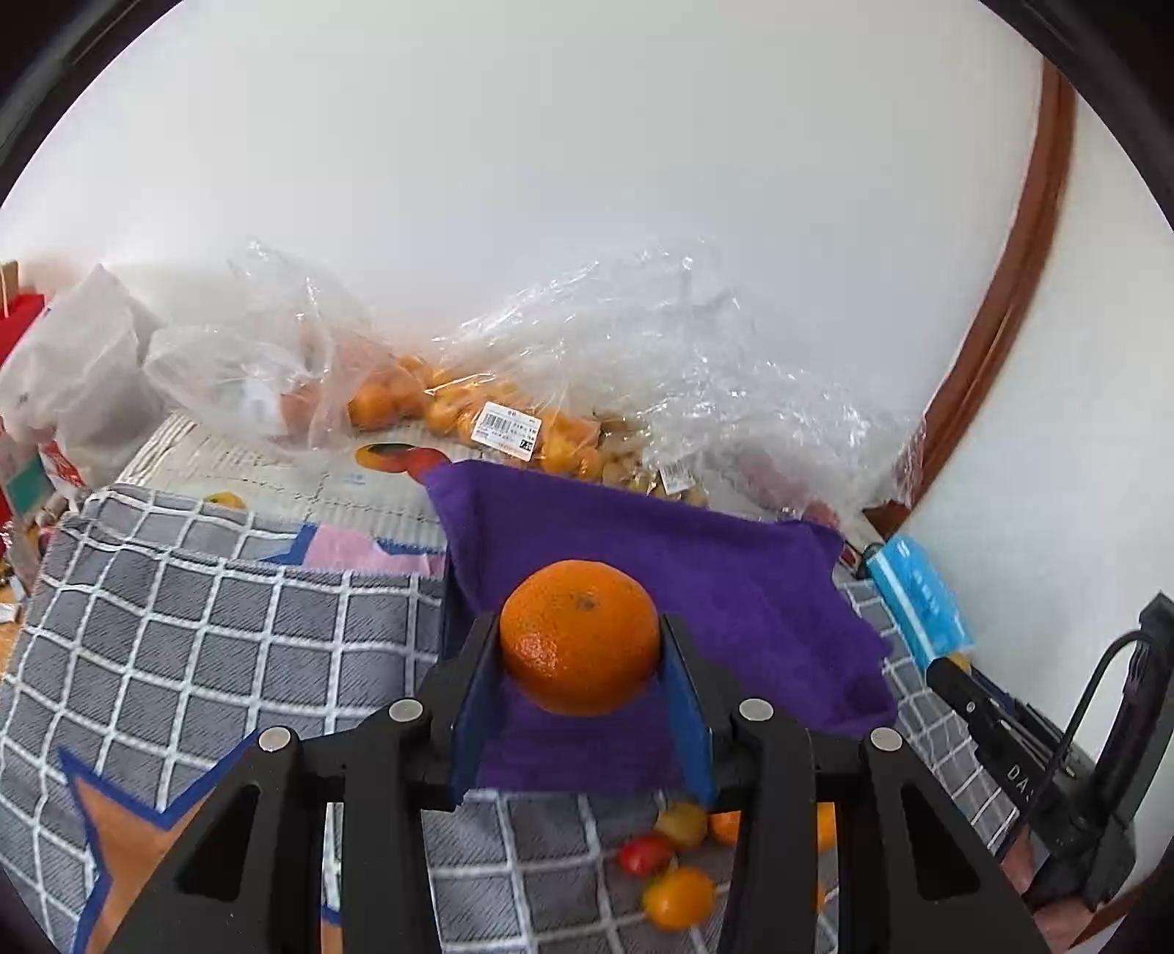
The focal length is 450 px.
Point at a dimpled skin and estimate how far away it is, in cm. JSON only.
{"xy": [580, 630], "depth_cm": 10.2}
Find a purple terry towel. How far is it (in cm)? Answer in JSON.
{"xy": [760, 604], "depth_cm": 34.5}
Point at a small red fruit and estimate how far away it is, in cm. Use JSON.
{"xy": [650, 853], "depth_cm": 16.2}
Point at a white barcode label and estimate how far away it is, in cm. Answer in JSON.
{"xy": [503, 428], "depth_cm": 37.3}
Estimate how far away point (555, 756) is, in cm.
17.4
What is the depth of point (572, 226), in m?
0.360
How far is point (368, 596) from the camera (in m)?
0.234
